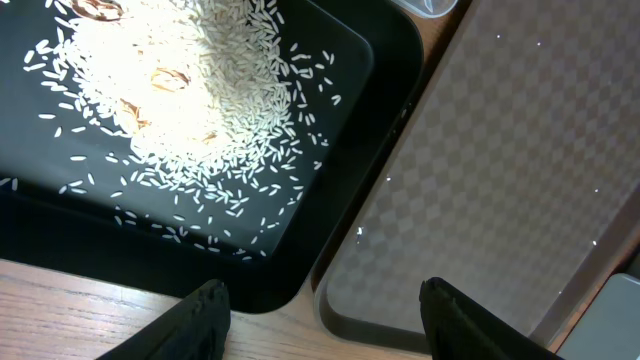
Prompt: How far to the side of the end effector does the black tray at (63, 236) lie?
Response: 5 inches to the left

Prompt: Distance from the jaw tips to the black tray along the approach axis?
Response: 3 inches

